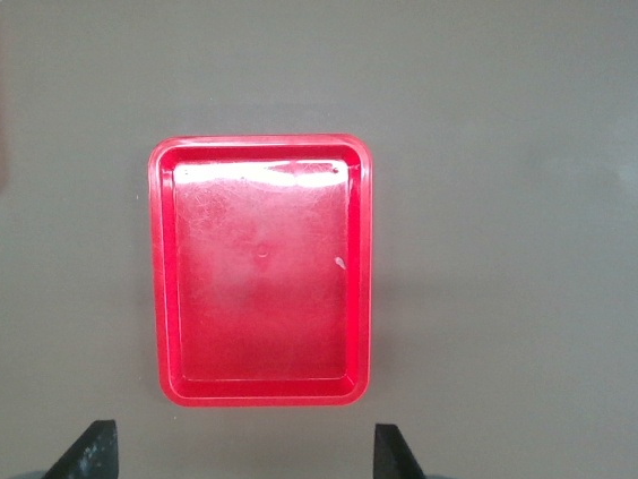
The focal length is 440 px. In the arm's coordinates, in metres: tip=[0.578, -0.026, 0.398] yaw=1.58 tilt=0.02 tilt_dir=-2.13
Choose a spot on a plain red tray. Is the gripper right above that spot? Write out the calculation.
Plain red tray: pixel (260, 283)
Going straight down, the gripper lands at: (272, 287)
Gap right in the picture ≈ -0.016 m
Gap up in the picture ≈ 0.005 m
Picture right, in the arm's axes = (cos(yaw), sin(yaw)) = (cos(1.58), sin(1.58)) = (-0.009, 1.000)
Picture up, in the arm's axes = (-sin(yaw), cos(yaw)) = (-1.000, -0.009)
Move = gap right * picture right + gap up * picture up = -0.016 * (-0.009, 1.000) + 0.005 * (-1.000, -0.009) = (-0.005, -0.016) m
Target = tip + move = (0.578, -0.026) + (-0.005, -0.016) = (0.573, -0.042) m
Distance to move = sqrt((-0.005)^2 + (-0.016)^2) = 0.017 m
Lined up (within 0.02 m)? 0.017 < 0.02, so yes
